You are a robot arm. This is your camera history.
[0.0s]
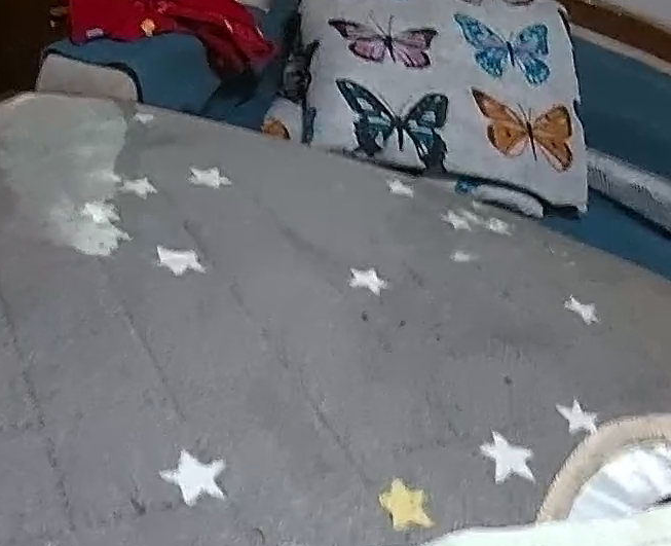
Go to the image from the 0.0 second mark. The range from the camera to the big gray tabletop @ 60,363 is 299 millimetres.
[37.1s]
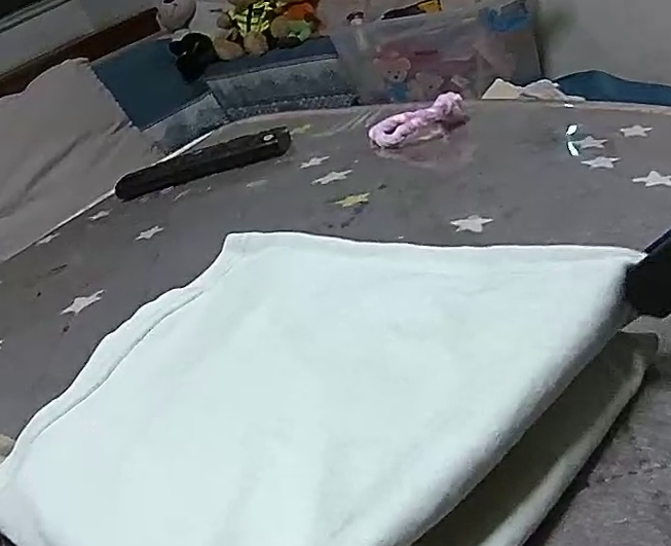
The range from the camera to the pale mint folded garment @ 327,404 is 230 millimetres.
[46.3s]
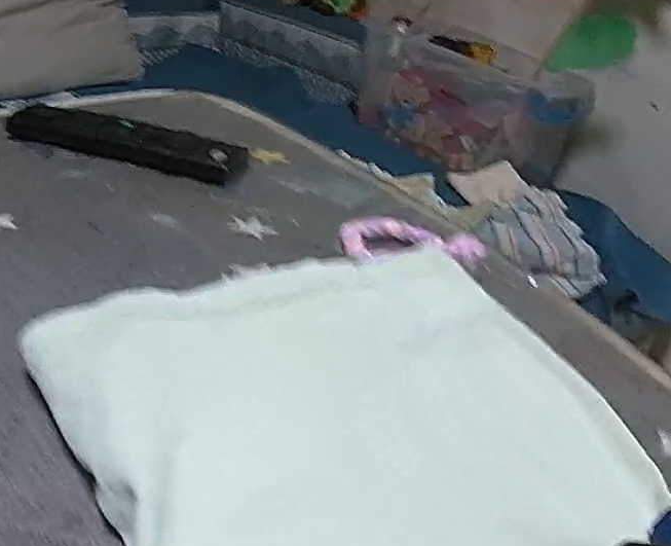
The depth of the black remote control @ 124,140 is 473 millimetres.
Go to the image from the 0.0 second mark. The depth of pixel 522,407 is 348 millimetres.
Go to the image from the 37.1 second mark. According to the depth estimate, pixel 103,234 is 614 millimetres from the camera.
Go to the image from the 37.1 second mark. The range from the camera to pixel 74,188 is 1872 millimetres.
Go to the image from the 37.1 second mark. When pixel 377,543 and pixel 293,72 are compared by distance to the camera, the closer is pixel 377,543.
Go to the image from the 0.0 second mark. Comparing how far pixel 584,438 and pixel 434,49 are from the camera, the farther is pixel 434,49.
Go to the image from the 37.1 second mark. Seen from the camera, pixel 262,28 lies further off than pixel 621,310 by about 1902 millimetres.
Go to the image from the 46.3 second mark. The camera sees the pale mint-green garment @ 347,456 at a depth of 235 millimetres.
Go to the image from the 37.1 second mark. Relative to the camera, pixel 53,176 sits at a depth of 1858 millimetres.
